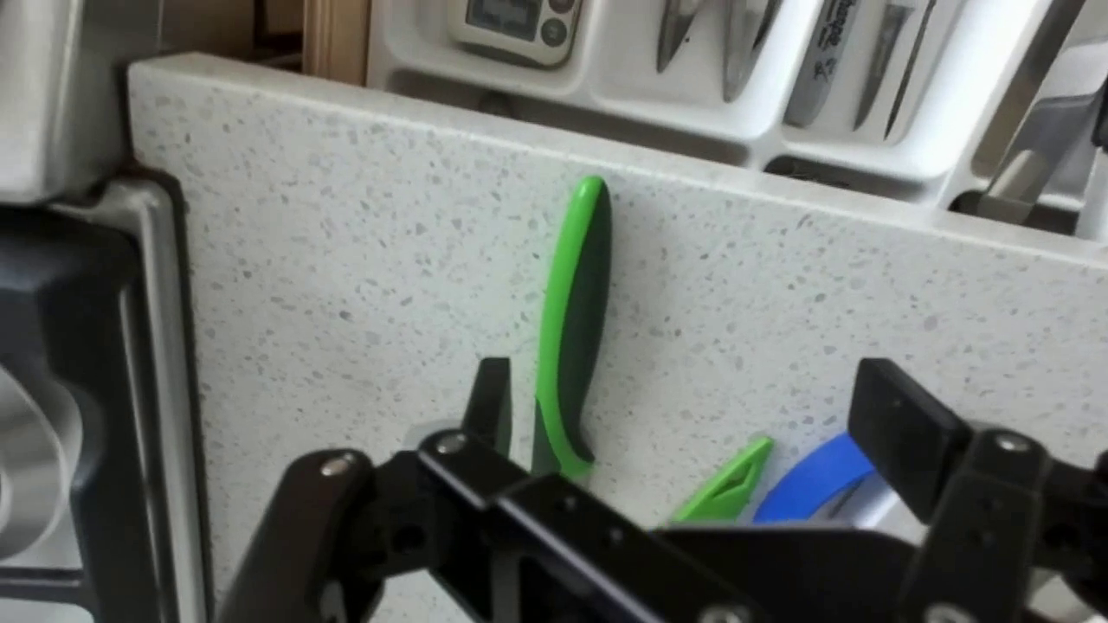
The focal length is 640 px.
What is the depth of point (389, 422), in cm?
23.9
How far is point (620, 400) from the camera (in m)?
0.235
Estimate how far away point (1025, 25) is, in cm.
28.3
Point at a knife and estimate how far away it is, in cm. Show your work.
Pixel: (575, 305)
Edges: (541, 324), (601, 329)
Apparent size = sqrt((601 - 541)^2 + (329 - 324)^2) = 60 px
True size ≈ 2.0 cm
Depth = focal length * true size / apparent size = 640 * 2.0 / 60 = 21.3 cm
